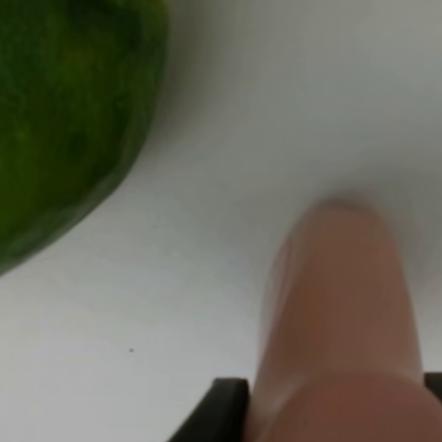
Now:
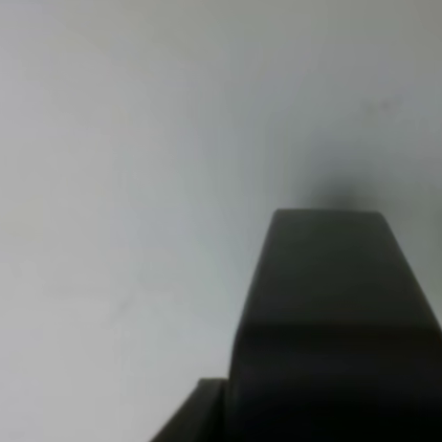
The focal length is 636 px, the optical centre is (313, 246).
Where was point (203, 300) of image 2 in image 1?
out of view
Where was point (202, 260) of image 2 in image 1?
out of view
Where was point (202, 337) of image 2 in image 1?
out of view
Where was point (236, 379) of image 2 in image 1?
on the gripper
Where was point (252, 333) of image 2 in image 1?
moved
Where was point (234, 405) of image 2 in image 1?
on the gripper
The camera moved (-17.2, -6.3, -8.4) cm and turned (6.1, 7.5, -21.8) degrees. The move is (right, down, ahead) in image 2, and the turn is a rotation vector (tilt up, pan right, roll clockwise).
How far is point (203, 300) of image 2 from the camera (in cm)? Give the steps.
Same point in image 1: out of view, so can't triangulate
Depth ≈ 21.7 cm
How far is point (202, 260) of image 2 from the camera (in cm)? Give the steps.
Same point in image 1: out of view, so can't triangulate
Depth ≈ 21.3 cm
